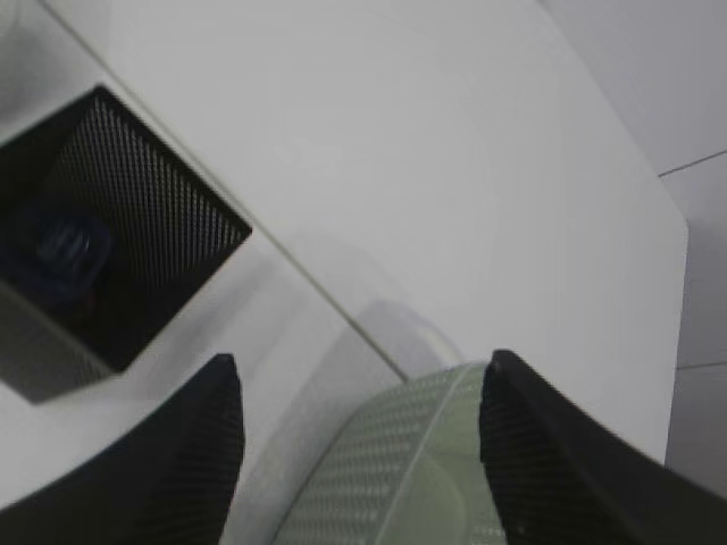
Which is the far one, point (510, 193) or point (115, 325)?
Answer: Point (510, 193)
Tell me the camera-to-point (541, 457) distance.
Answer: 3.5 in
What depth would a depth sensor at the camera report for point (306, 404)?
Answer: 12.7 in
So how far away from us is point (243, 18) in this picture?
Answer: 15.2 in
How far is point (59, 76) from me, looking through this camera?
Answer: 11.5 in
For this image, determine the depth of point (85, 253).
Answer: 9.3 in
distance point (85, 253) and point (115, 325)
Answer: 1.4 in
